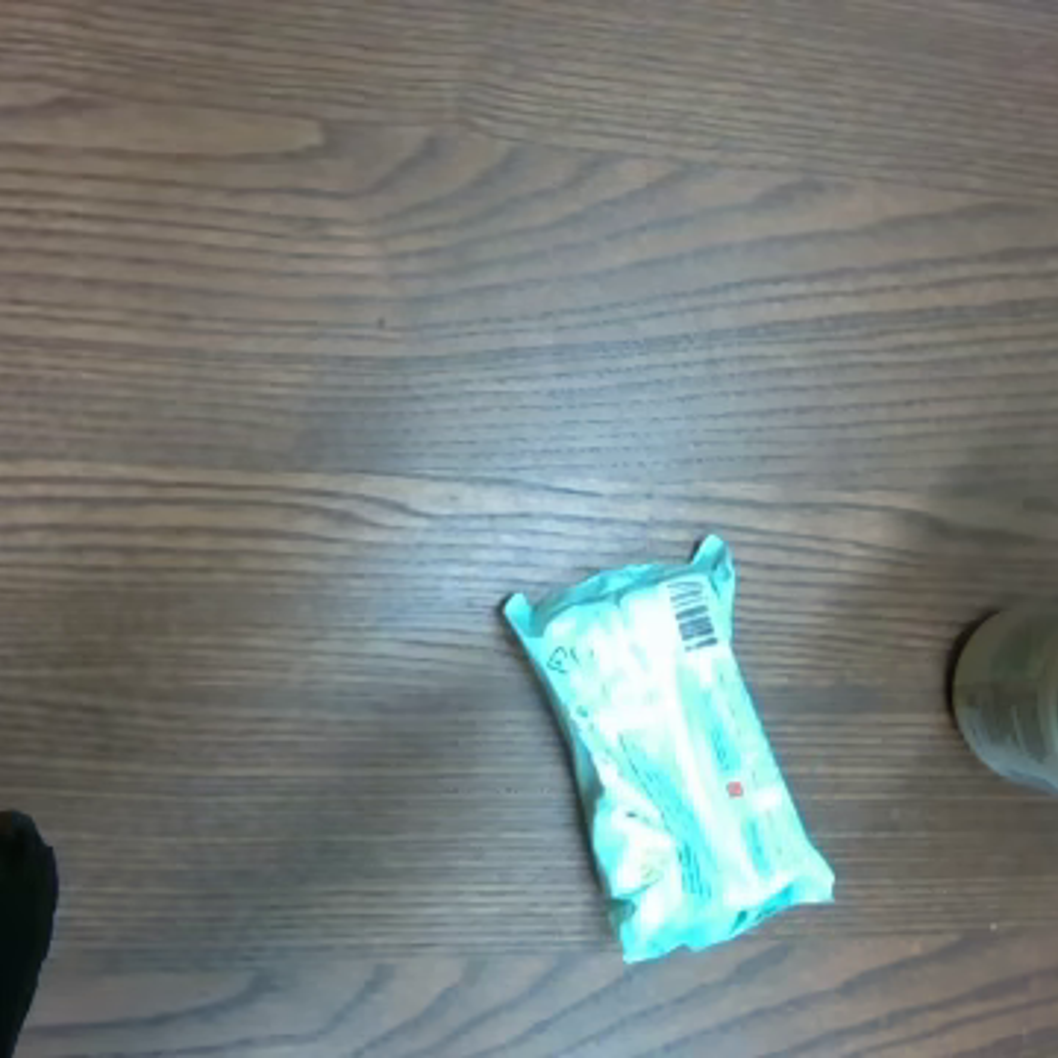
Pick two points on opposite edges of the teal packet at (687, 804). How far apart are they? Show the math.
True size: about 12.6 cm
Endpoints: (612, 570), (730, 936)
Apparent size = sqrt((730 - 612)^2 + (936 - 570)^2) = 385 px
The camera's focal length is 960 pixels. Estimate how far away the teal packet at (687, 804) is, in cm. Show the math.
Depth = focal length * true size / apparent size = 960 * 12.6 / 385 = 31.4 cm
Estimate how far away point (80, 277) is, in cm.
31.1
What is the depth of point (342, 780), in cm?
31.6
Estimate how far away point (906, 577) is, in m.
0.359
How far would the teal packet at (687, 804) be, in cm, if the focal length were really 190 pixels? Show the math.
Depth = focal length * true size / apparent size = 190 * 12.6 / 385 = 6.2 cm
